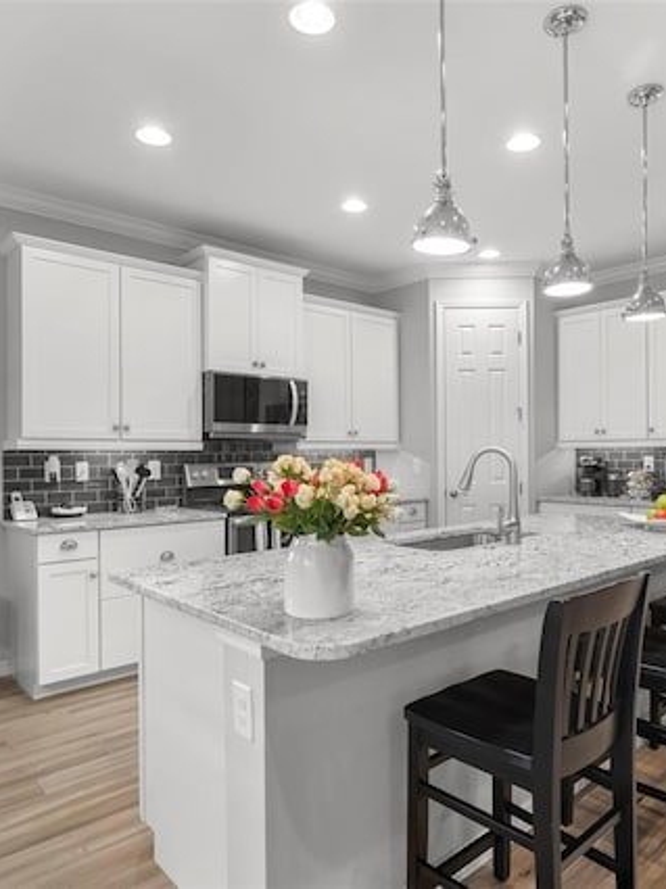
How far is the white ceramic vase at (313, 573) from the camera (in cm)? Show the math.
Edges: (313, 537), (313, 620)
Actual span ≈ 20.1 cm
Span in the image = 620 − 537 = 83 px
Focal length ≈ 670 px
Distance from the camera = focal length × actual span ÷ span in the image = 670 × 20.1 ÷ 83 = 162.3 cm
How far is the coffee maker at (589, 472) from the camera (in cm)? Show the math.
Edges: (591, 454), (591, 497)
Actual span ≈ 34.9 cm
Span in the image = 497 − 454 = 43 px
Distance from the camera = focal length × actual span ÷ span in the image = 670 × 34.9 ÷ 43 = 543.8 cm
